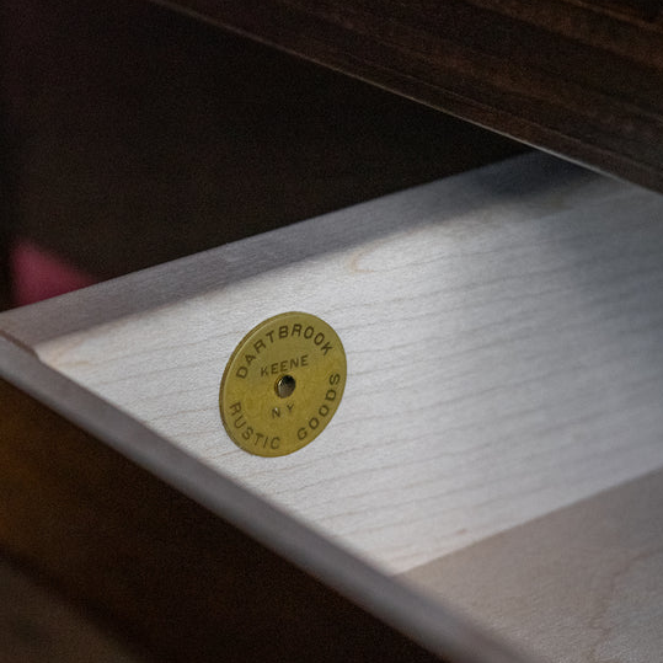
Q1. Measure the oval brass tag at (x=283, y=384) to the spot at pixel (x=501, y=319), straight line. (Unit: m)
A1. 0.066 m

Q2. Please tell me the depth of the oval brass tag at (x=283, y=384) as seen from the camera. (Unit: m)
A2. 0.380 m

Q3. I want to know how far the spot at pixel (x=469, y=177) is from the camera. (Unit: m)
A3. 0.410 m

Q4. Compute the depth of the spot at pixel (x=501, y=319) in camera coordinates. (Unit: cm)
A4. 42.5 cm

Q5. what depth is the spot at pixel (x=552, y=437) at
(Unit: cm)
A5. 45.0 cm

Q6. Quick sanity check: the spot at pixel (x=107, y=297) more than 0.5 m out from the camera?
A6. no

